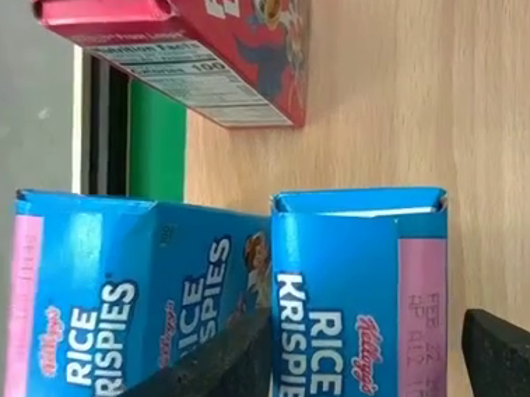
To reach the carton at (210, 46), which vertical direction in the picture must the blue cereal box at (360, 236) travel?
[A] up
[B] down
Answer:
A
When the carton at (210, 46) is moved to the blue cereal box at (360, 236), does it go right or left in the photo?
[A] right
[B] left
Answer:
A
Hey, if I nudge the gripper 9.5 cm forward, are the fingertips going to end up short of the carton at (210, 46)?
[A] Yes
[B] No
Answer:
B
